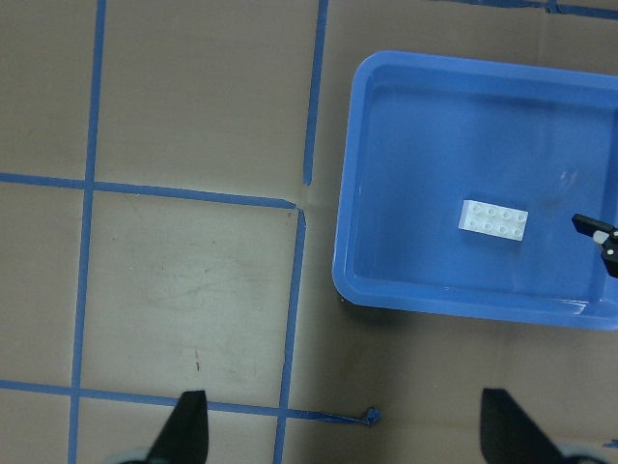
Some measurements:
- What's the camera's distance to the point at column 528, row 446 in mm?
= 113
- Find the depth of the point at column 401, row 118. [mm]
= 490
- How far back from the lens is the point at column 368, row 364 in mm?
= 513
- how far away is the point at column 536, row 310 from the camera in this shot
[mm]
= 477
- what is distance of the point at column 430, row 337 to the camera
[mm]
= 510
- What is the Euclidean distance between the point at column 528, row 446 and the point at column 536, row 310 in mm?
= 410
